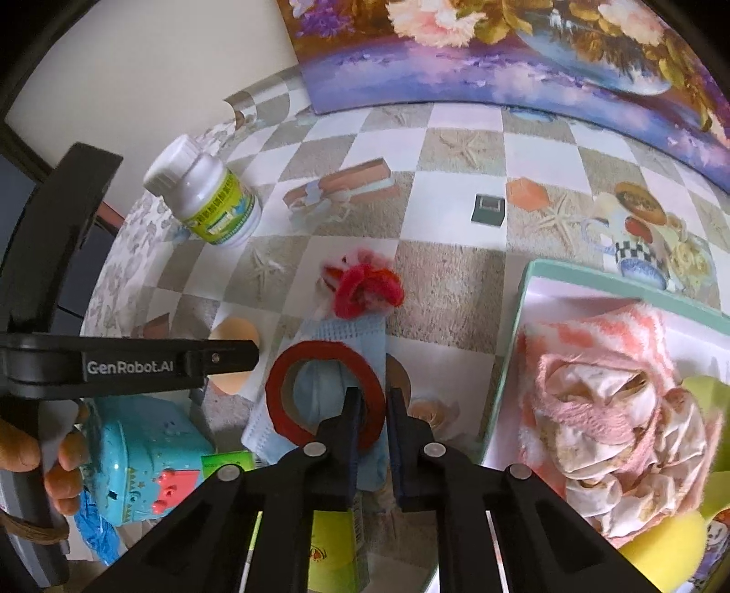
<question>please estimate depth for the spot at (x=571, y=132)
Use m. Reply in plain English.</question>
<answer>From where the picture was taken, the spot at (x=571, y=132) is about 0.154m away.</answer>
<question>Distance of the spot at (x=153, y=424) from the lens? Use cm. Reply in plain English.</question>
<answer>The spot at (x=153, y=424) appears at a camera distance of 13.0cm.</answer>
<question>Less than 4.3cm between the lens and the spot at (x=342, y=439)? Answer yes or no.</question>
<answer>No</answer>
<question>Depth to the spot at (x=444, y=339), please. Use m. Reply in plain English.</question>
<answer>The distance from the camera to the spot at (x=444, y=339) is 0.143m.</answer>
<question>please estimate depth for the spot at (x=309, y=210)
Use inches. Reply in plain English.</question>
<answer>The camera sees the spot at (x=309, y=210) at a depth of 8.1in.</answer>
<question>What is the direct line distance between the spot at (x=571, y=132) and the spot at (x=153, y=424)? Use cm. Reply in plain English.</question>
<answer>From the spot at (x=571, y=132) to the spot at (x=153, y=424) it is 39.0cm.</answer>
